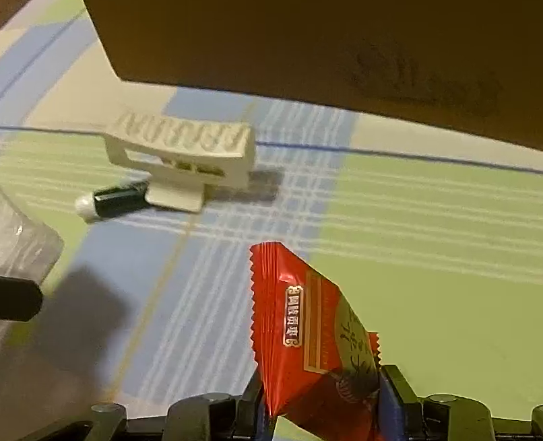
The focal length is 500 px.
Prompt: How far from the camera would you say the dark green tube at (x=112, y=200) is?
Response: Close to 30.2 cm.

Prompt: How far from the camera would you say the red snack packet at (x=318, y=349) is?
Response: Close to 11.3 cm.

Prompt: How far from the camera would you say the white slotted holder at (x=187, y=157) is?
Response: Close to 26.9 cm.

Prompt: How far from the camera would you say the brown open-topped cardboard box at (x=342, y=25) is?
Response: Close to 27.0 cm.

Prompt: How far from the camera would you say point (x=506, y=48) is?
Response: Close to 23.1 cm.

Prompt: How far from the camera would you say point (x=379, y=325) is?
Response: Close to 22.8 cm.

